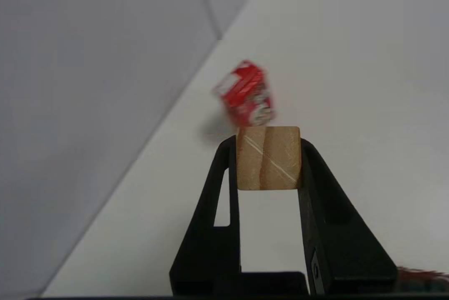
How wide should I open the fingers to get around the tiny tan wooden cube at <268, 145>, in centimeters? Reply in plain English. The true width of the tiny tan wooden cube at <268, 145> is 2.2 cm.
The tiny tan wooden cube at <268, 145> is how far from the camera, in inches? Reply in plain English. From the lens, the tiny tan wooden cube at <268, 145> is about 3.6 in away.
